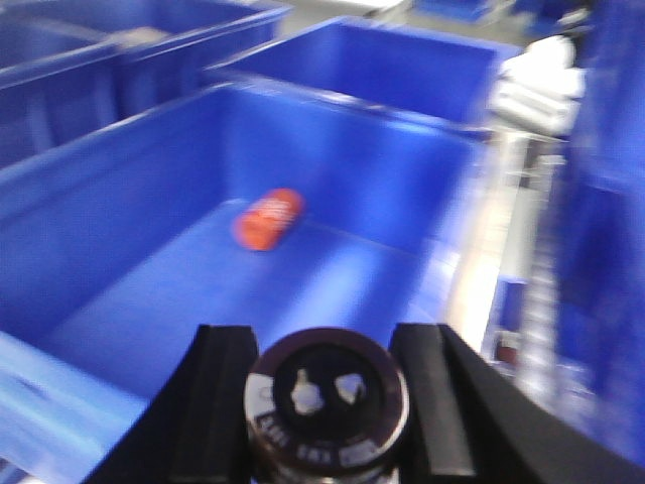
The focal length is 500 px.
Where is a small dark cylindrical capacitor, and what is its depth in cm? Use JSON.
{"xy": [328, 398], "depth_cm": 8.6}
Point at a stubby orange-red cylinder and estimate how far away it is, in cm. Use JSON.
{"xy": [269, 218], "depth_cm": 55.7}
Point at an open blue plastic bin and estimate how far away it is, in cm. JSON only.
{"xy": [132, 193], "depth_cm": 46.9}
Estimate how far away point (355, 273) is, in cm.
54.7
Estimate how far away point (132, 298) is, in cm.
48.3
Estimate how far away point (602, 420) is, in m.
0.39
